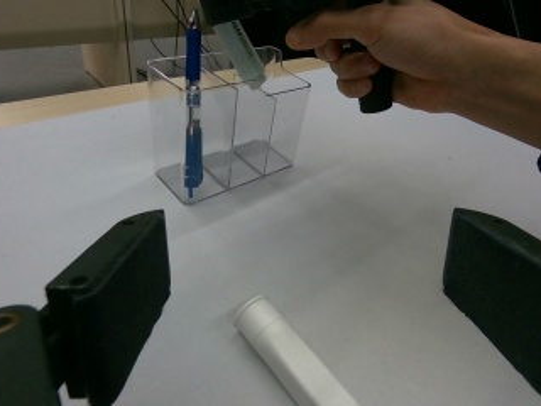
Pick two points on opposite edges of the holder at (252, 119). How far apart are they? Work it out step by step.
Real size ≈ 13.1 cm
Edges: (153, 133), (303, 117)
Size in pixels = √((303 − 153)² + (133 − 117)²) = 151 px
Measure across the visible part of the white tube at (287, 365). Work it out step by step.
Real size ≈ 2.2 cm
Edges: (276, 375), (309, 348)
Size in pixels = √((309 − 276)² + (375 − 348)²) = 43 px
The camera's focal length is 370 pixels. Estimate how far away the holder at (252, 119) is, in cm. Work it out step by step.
Depth = focal length × real size / size in pixels = 370 × 13.1 / 151 = 32.1 cm
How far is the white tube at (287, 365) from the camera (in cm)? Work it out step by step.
Depth = focal length × real size / size in pixels = 370 × 2.2 / 43 = 18.9 cm
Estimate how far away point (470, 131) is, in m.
0.51
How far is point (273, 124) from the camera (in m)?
0.31
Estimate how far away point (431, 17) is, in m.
0.21
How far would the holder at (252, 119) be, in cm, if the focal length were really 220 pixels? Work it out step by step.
Depth = focal length × real size / size in pixels = 220 × 13.1 / 151 = 19.1 cm
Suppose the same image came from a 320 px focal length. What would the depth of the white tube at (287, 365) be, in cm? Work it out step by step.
Depth = focal length × real size / size in pixels = 320 × 2.2 / 43 = 16.4 cm
